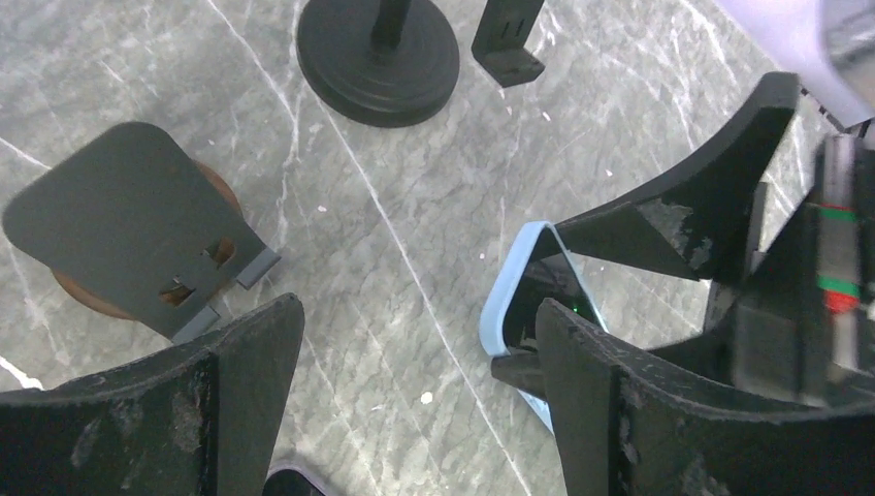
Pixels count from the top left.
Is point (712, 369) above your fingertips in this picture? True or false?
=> False
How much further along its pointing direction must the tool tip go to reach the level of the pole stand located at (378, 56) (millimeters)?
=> Around 204 millimeters
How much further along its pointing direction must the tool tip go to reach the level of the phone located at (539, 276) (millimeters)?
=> Around 46 millimeters
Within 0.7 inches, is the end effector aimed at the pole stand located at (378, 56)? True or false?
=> False
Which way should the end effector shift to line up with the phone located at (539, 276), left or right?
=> Right
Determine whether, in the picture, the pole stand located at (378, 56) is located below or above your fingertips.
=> Above
